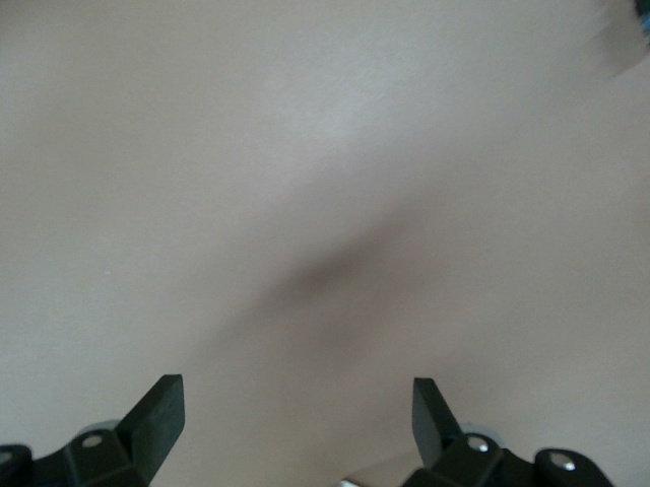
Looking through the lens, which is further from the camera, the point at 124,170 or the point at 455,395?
the point at 455,395

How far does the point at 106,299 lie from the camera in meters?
0.39

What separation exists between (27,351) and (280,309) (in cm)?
27.2

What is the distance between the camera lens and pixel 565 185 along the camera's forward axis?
35.7 centimetres

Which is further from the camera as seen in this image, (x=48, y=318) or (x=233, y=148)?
(x=48, y=318)

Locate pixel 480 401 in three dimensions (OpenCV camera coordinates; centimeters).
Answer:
(15.9, 16.2, 40.5)

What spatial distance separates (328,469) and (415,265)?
0.25 metres

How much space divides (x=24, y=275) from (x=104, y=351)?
0.11 metres

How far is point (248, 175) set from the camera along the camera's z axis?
36.3 cm

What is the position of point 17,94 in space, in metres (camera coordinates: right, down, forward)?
(-0.281, -0.136, 0.353)

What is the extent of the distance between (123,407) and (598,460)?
0.51 metres

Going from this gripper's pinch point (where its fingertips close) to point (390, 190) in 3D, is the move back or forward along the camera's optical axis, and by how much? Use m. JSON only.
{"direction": "forward", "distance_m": 0.198}

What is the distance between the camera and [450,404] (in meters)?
0.41

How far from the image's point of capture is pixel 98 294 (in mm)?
392

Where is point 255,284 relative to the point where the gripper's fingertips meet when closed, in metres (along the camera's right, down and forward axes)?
(-0.060, -0.021, 0.221)

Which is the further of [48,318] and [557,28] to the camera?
[48,318]

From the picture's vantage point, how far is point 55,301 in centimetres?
39.4

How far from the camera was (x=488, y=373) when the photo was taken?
398 mm

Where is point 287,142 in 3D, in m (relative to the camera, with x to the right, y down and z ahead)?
(-0.036, -0.093, 0.355)

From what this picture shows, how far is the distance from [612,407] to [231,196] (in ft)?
1.45

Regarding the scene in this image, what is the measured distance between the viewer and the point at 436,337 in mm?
391

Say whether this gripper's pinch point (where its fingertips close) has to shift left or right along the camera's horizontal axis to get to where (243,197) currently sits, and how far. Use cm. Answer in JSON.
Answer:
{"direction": "left", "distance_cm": 6.8}

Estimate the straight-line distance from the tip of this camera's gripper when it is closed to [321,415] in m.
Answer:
0.28

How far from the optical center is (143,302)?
392 mm

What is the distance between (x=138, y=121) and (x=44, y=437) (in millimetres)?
361
